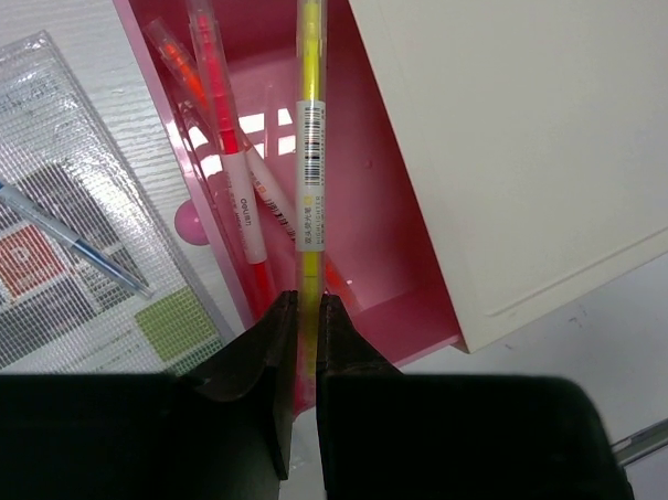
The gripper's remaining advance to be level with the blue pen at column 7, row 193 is 10.5 centimetres.
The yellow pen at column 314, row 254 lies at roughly 14.2 centimetres from the camera.
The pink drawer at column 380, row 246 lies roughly 8.4 centimetres from the fingertips.
